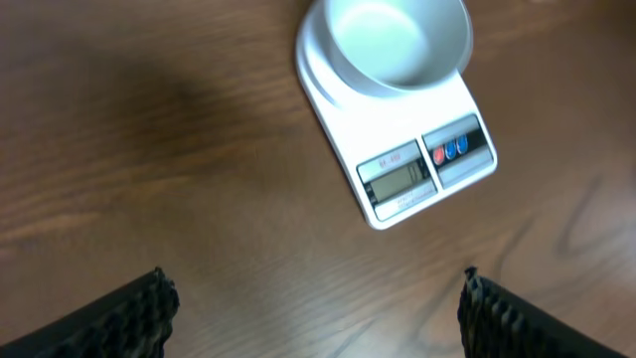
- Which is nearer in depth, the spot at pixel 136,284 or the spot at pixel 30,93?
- The spot at pixel 136,284 is nearer.
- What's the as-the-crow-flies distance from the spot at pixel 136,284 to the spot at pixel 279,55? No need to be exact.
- approx 27 cm
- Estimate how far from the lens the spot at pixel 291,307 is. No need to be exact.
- 27 cm, roughly.
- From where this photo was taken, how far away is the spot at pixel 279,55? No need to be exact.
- Estimated at 31 cm.
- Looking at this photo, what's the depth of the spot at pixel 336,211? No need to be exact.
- Depth: 30 cm.
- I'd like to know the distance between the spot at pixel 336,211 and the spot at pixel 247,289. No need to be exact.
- They're about 10 cm apart.
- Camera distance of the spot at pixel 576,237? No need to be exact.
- Close to 35 cm.
